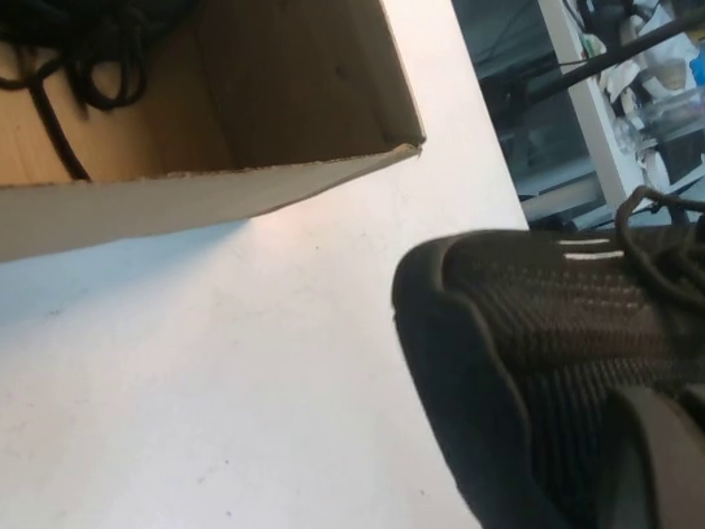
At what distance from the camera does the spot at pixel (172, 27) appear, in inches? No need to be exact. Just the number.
17
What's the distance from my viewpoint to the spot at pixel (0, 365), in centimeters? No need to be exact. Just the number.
33
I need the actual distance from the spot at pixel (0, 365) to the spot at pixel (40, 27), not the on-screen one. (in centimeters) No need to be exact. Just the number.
16
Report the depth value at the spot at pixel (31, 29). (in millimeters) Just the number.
368
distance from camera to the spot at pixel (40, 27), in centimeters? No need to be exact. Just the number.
37
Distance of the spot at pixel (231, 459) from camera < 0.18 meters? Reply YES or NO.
NO
